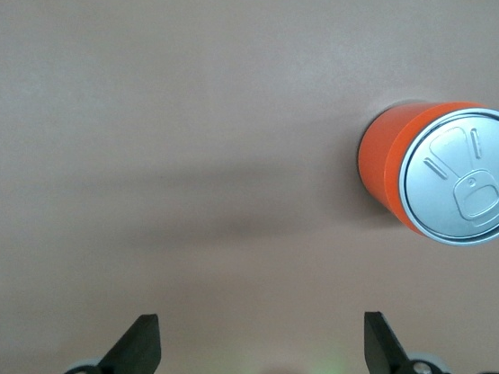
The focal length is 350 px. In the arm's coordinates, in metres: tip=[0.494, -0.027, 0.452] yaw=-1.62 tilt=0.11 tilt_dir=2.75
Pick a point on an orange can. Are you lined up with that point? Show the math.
Orange can: at (451, 167)
Going straight down, the gripper lands at: (285, 168)
Offset right in the image ≈ 0.201 m
Offset up in the image ≈ 0.031 m
Image right, in the arm's axes = (cos(yaw), sin(yaw)) = (cos(-1.62), sin(-1.62)) = (-0.049, -0.999)
Image up, in the arm's axes = (-sin(yaw), cos(yaw)) = (0.999, -0.049)
Move = offset right × image right + offset up × image up = 0.201 × (-0.049, -0.999) + 0.031 × (0.999, -0.049) = (0.021, -0.202) m
New position = tip + move = (0.494, -0.027) + (0.021, -0.202) = (0.515, -0.229) m
Distance to move = √(0.021² + (-0.202)²) = 0.203 m
Lined up (within 0.02 m)? 0.203 ≥ 0.02, so no
